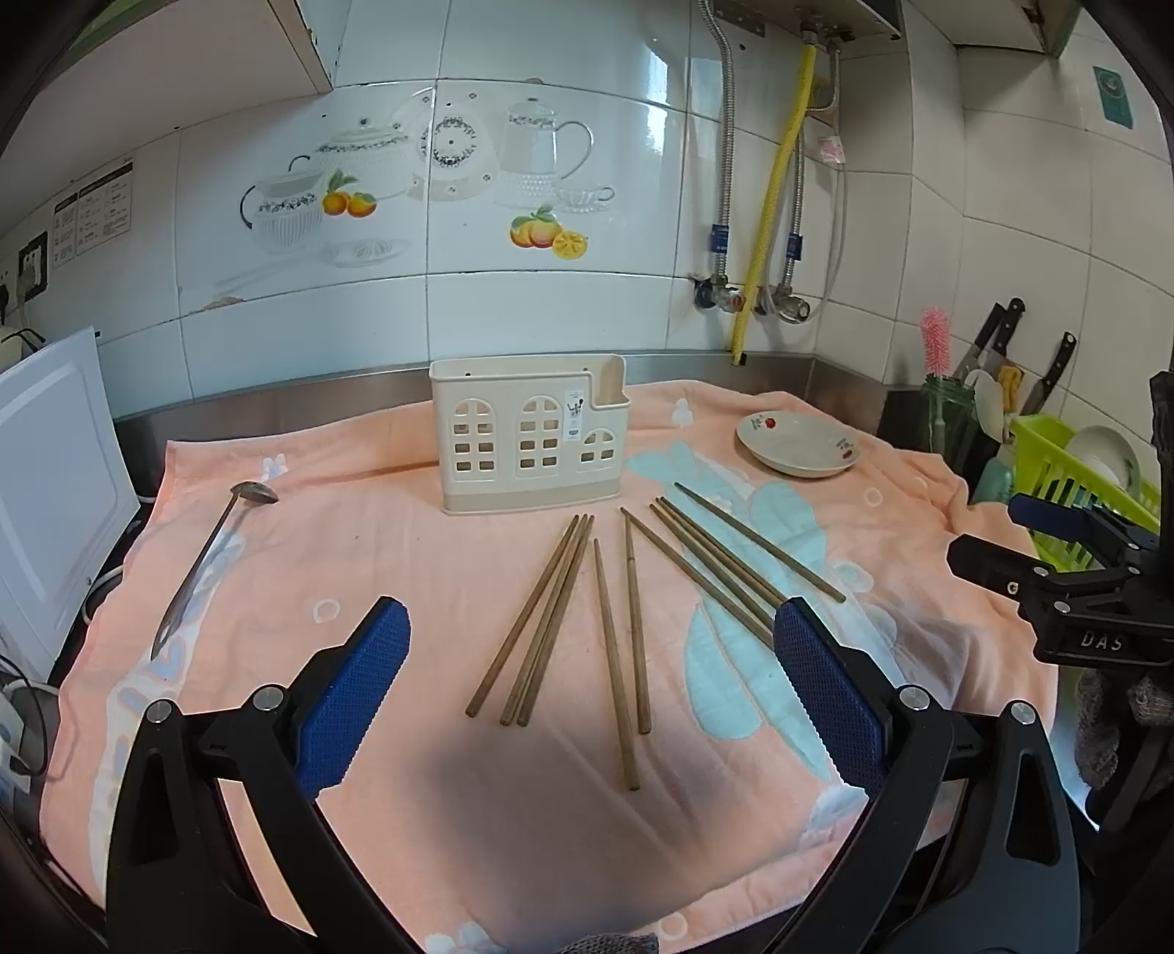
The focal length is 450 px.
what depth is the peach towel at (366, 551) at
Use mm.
That's 370 mm.
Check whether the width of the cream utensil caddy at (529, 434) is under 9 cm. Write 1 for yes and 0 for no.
0
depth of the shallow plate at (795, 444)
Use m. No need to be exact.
The shallow plate at (795, 444) sits about 0.62 m away.
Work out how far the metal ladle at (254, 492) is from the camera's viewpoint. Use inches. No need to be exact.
Roughly 15 in.
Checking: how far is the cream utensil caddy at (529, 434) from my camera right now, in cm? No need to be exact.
It's about 42 cm away.
